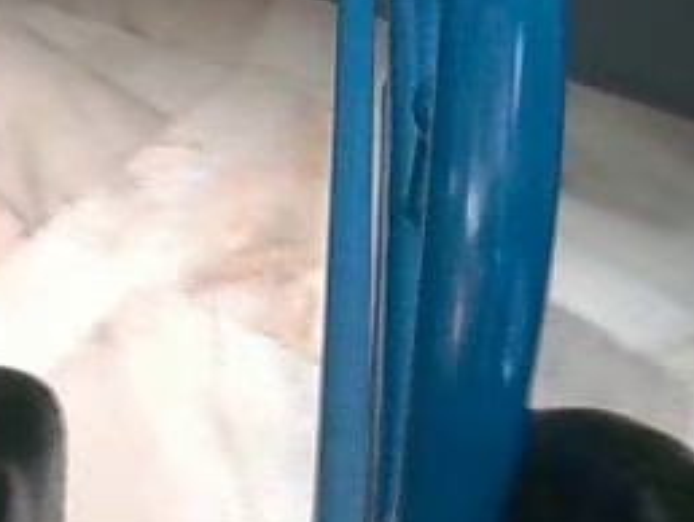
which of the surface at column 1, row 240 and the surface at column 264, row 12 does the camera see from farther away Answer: the surface at column 264, row 12
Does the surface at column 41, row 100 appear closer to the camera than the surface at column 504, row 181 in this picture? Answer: no
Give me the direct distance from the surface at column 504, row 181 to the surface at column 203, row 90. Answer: 99.4 cm
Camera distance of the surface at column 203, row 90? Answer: 105.5 cm
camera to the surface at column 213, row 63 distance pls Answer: 107.5 cm
